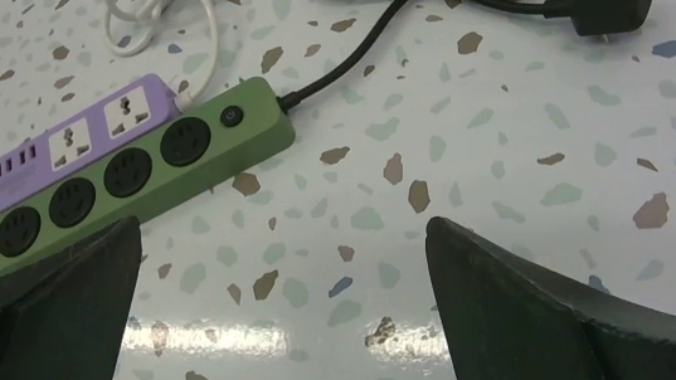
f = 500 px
Question: Left or right: which way must the jaws travel to line up with the purple power strip located at [127, 112]?
A. right B. left
Answer: B

Question: Left or right of the claw is the plug located at [611, 1]?
A. right B. left
Answer: A

Question: Is the green power strip located at [239, 130] positioned less than 4 inches from the arm's fingertips?
A. No B. Yes
Answer: A

